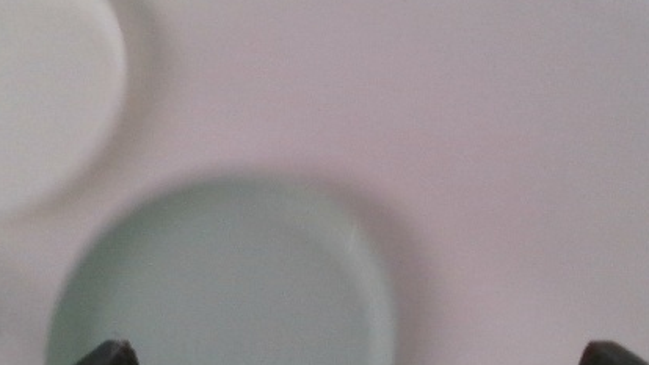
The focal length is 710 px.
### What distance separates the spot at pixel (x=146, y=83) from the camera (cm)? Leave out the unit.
50.4

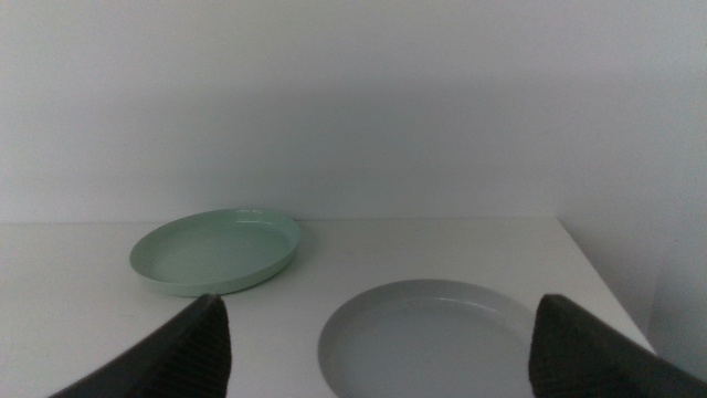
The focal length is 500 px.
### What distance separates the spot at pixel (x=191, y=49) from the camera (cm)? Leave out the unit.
59.2

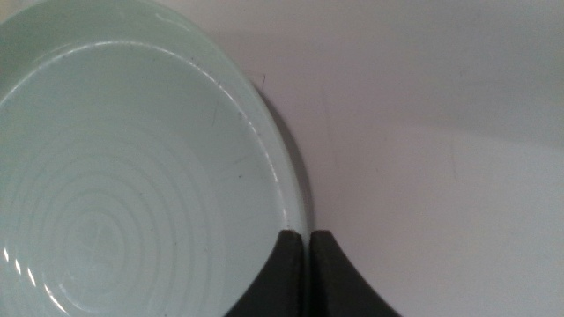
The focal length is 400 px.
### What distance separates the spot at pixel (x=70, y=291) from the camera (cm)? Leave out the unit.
17.7

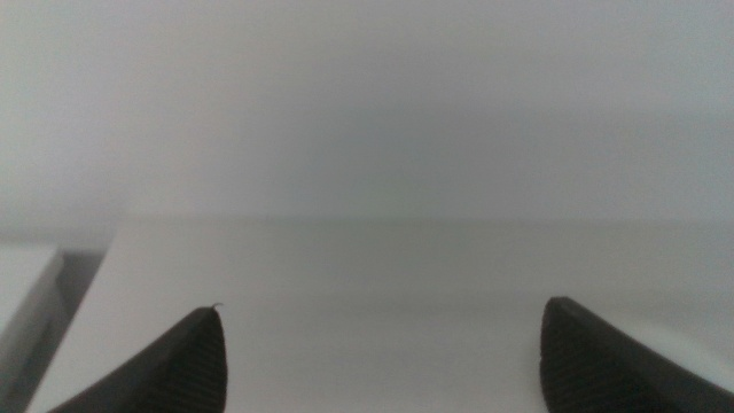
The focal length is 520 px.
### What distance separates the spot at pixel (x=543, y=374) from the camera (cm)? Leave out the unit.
11.9

